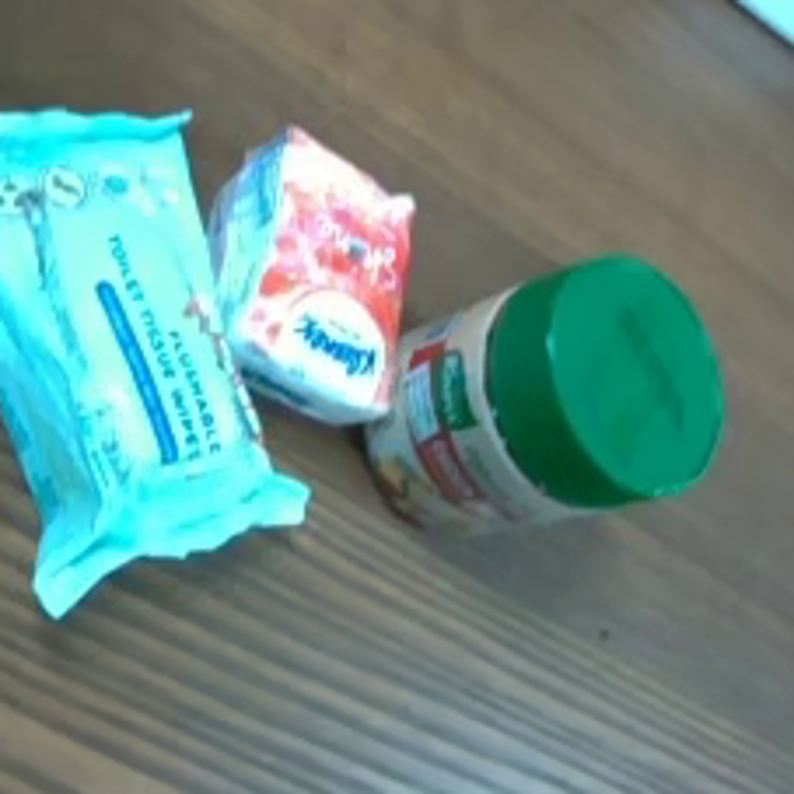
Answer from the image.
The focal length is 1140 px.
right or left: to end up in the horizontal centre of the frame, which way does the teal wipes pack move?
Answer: Right.
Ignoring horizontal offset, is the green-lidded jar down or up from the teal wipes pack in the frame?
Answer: Down.
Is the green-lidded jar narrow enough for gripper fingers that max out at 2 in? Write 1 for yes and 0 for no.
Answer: 0
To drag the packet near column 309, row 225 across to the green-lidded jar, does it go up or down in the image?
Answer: Down.
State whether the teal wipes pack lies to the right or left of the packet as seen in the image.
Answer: Left.
